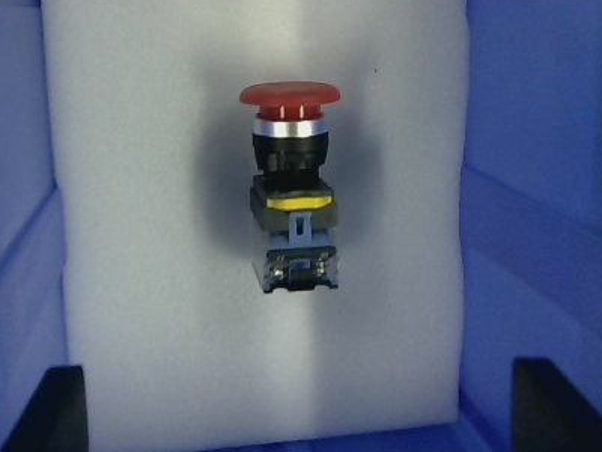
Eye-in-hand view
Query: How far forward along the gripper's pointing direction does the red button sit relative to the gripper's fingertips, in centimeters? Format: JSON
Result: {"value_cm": 11.2}
